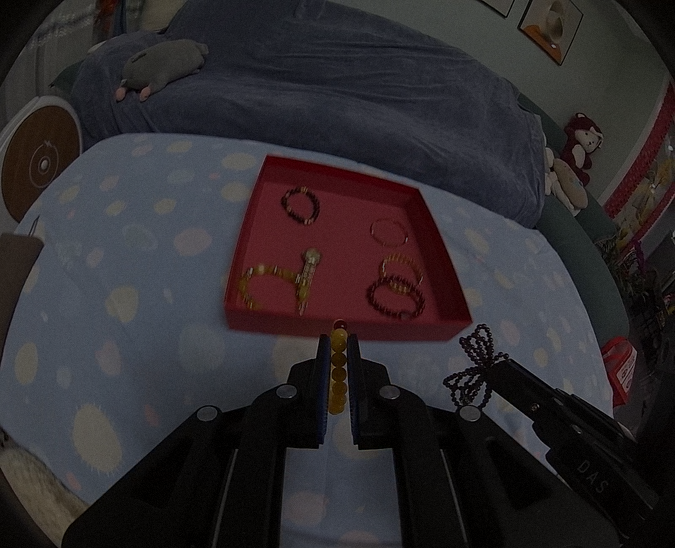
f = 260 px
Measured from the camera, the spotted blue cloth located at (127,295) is 20.2 cm away.
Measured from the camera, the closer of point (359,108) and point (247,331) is point (247,331).
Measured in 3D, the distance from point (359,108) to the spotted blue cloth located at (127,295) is 97.2 cm.
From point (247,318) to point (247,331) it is 2.9 cm.
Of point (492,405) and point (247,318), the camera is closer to point (247,318).
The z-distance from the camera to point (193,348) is 20.0 cm.
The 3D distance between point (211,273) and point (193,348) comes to 8.4 cm.
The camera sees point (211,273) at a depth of 25.1 cm.
